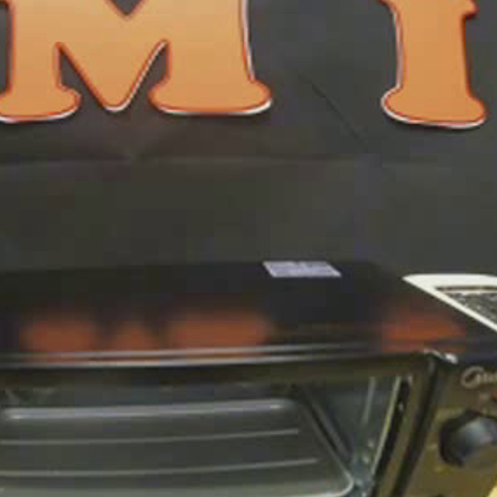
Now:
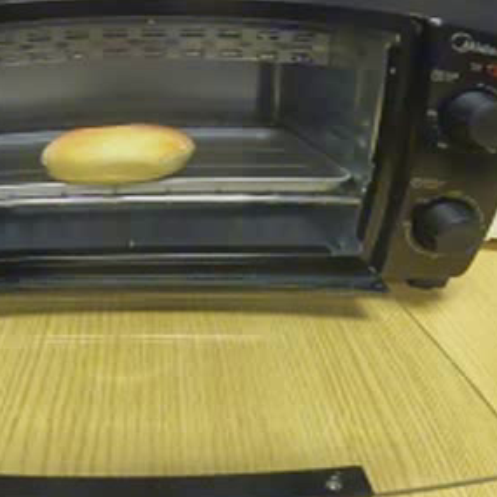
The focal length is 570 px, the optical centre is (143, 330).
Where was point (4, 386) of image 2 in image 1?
out of view
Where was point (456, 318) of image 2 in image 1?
out of view
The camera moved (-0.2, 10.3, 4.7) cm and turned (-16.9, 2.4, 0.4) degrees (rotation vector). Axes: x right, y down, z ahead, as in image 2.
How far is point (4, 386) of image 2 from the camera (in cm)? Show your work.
In image 1: out of view, so can't triangulate
Estimated depth ≈ 27.0 cm
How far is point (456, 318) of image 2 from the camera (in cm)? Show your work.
In image 1: out of view, so can't triangulate
Estimated depth ≈ 31.8 cm
